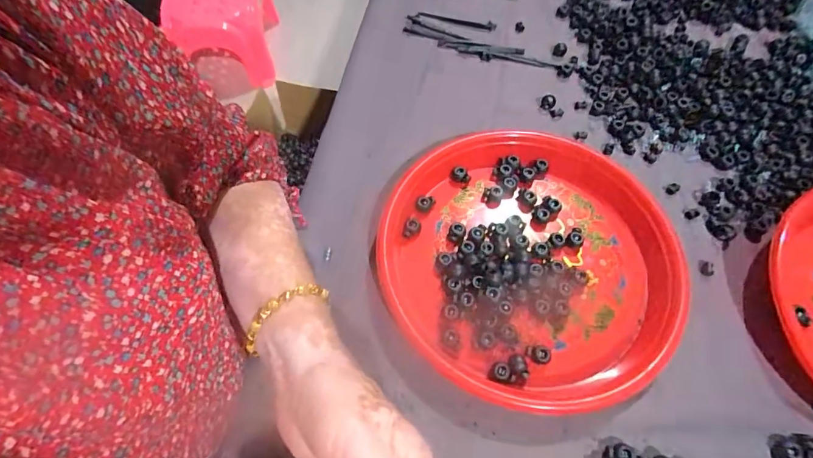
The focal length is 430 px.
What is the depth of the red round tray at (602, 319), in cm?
38.1
